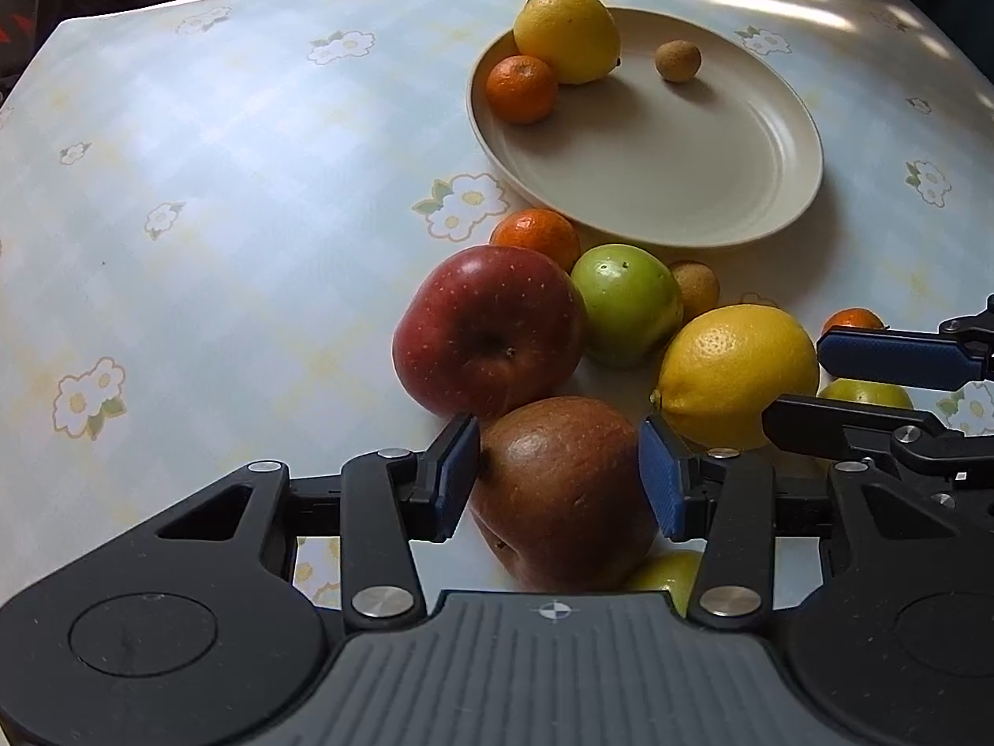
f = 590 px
### Please work out how wide the small orange at (521, 90) is. (in cm) Roughly is fine.
approximately 4 centimeters

### Could you estimate how far the small orange at (521, 90) is from the camera (cm)? Roughly is fine.
approximately 29 centimeters

### How much distance separates the camera from the beige plate (cm)? Roughly is fine.
approximately 32 centimeters

